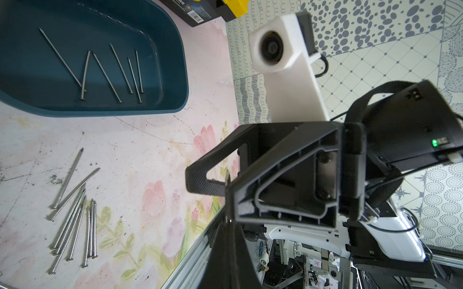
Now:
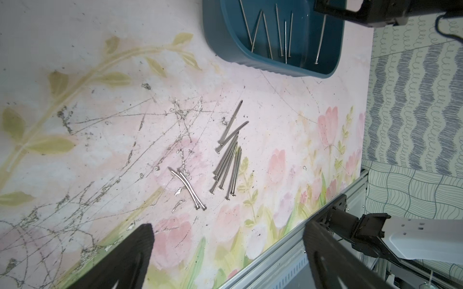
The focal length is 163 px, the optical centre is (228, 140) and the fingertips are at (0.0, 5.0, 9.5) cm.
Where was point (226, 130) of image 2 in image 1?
[61, 188]
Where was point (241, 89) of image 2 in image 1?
[78, 136]
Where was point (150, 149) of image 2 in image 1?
out of view
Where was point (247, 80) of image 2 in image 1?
[87, 125]
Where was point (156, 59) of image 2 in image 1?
out of view
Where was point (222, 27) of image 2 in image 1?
out of view
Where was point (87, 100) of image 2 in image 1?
out of view
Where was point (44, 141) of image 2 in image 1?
out of view
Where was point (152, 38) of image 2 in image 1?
out of view
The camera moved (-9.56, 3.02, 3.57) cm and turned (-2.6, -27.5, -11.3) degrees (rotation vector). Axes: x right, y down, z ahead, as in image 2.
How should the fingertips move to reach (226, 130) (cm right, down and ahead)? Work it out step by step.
Match in image 1: (61, 188)
Lens distortion: small
With the camera's turn undone = (61, 188) rotated by (2.6, 27.5, 11.3) degrees = (171, 150)
Parallax in x = 171 - 226 = -55 px
Pixels from centre = 171 - 228 = -57 px
Depth = (focal length · move right - pixels from centre · move ahead) / parallax = (163 · (-9.56) - (-57) · 3.57) / (-55) = (-1558.28 - (-203.49)) / (-55) = -1354.79 / (-55) = 24.6 cm
Right of the camera = (x - centre x) · depth / focal length = (226 - 228) · 24.6 / 163 = -0.3 cm
Down from the camera = (y - centre y) · depth / focal length = (130 - 140) · 24.6 / 163 = -1.5 cm
From the fingertips = (right, down, depth) - fingertips = (-0.3, -1.5, 24.6) - (0.0, 5.0, 9.5) = (-0.3, -6.5, 15.1) cm
If I closed now, would that point be between the fingertips? no
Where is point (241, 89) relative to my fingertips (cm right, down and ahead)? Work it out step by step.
Match in image 1: (78, 136)
Lens distortion: small
With the camera's turn undone = (78, 136) rotated by (2.6, 27.5, 11.3) degrees = (186, 114)
Parallax in x = 186 - 241 = -55 px
Pixels from centre = 186 - 228 = -42 px
Depth = (focal length · move right - pixels from centre · move ahead) / parallax = (163 · (-9.56) - (-42) · 3.57) / (-55) = (-1558.28 - (-149.94)) / (-55) = -1408.34 / (-55) = 25.6 cm
Right of the camera ≈ 2.1 cm
Down from the camera ≈ -7.6 cm
From the fingertips = (right, down, depth) - fingertips = (2.1, -7.6, 25.6) - (0.0, 5.0, 9.5) = (2.1, -12.6, 16.1) cm
If I closed now, would that point be between the fingertips? no
